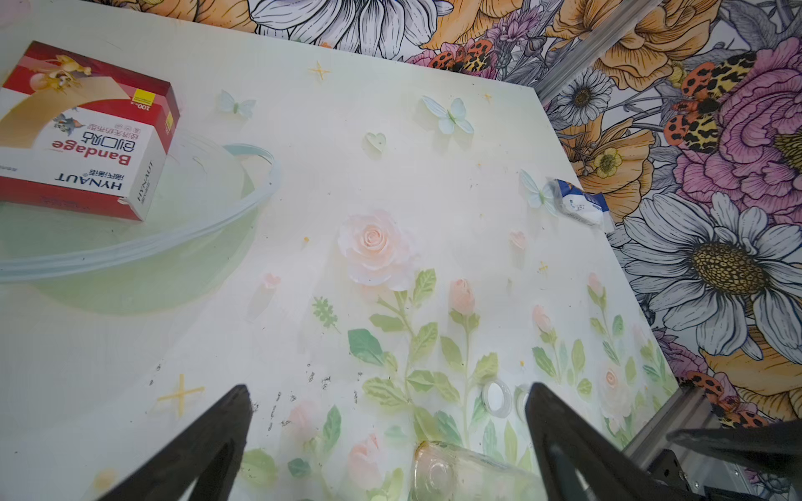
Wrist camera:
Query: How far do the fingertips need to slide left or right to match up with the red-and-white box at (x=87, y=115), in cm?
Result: left by 27.1 centimeters
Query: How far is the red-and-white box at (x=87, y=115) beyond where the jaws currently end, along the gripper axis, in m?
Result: 0.208 meters
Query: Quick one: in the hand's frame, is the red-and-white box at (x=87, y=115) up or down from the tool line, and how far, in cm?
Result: up by 6.9 centimeters
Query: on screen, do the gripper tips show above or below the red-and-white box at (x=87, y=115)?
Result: below
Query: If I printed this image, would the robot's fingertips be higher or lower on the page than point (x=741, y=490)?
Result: higher
